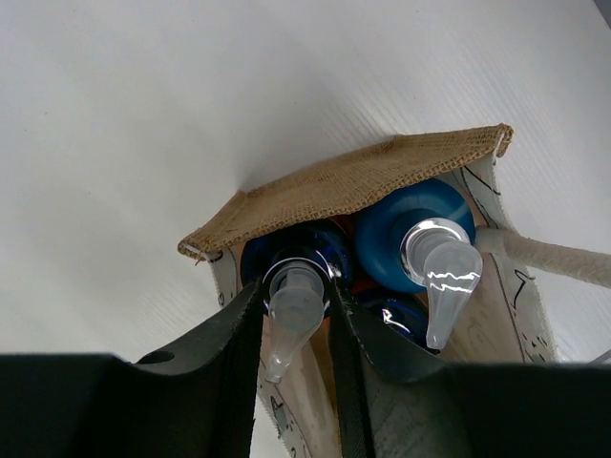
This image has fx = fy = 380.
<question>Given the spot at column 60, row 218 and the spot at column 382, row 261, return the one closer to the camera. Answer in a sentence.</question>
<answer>The spot at column 382, row 261 is in front.</answer>
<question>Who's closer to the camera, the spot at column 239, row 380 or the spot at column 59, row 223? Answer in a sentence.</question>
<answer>The spot at column 239, row 380 is the nearer one.</answer>
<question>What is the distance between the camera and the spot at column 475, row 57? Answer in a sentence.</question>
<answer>I'd say 10.9 in.</answer>
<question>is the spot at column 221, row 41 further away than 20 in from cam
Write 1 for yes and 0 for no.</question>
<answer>0</answer>
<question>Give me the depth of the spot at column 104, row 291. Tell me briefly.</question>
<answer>Roughly 12.5 in from the viewpoint.</answer>
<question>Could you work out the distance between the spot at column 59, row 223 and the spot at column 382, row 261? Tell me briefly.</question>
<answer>About 10.7 in apart.</answer>
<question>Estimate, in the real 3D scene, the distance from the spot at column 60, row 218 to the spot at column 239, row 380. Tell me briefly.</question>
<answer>Around 11.4 in, point to point.</answer>
